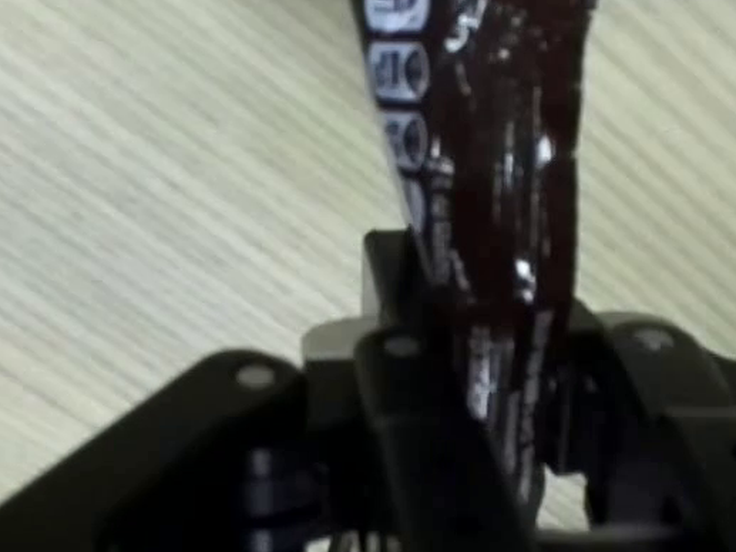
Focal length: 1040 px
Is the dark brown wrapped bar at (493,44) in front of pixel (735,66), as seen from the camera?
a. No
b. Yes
b
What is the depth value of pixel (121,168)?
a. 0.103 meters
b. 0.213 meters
b
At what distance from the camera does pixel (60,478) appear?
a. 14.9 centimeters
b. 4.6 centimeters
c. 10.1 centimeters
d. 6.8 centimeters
c
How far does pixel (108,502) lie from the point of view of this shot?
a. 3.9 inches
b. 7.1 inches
a
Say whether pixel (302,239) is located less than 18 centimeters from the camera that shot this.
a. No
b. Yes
a
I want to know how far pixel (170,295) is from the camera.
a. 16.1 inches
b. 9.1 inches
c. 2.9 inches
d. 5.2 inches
b
